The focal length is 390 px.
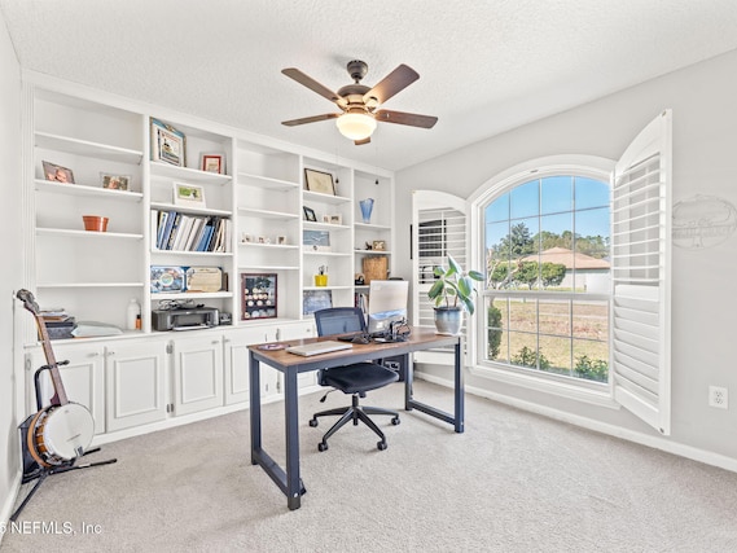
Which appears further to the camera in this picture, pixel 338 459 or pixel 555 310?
pixel 555 310

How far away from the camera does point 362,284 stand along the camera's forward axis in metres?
4.81

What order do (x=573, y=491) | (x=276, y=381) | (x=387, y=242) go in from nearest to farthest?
(x=573, y=491)
(x=276, y=381)
(x=387, y=242)

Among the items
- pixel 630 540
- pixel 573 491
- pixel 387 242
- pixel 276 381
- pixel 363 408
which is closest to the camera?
pixel 630 540

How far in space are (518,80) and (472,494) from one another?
8.80 ft

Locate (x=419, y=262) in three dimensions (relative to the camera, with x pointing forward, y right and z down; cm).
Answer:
(447, 58, -16)

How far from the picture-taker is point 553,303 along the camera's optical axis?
11.3 feet

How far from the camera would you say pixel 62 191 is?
2956mm

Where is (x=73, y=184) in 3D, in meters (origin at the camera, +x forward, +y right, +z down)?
(2.90, -2.17, -0.67)

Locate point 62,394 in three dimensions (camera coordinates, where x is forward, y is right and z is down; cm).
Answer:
(237, -184, 71)

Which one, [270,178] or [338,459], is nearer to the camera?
[338,459]

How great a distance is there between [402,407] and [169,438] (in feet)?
6.24

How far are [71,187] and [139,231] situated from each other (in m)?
0.57

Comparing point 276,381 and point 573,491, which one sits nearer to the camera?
point 573,491

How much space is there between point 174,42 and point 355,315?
2301 mm

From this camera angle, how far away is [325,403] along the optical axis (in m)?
3.72

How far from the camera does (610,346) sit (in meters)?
2.99

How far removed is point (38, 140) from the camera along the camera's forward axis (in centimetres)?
283

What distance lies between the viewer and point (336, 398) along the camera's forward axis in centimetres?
387

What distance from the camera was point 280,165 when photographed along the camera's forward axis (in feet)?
13.8

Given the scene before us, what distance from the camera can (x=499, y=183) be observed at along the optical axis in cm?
373

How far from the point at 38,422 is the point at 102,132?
2.21m

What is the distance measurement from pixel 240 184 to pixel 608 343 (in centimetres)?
363
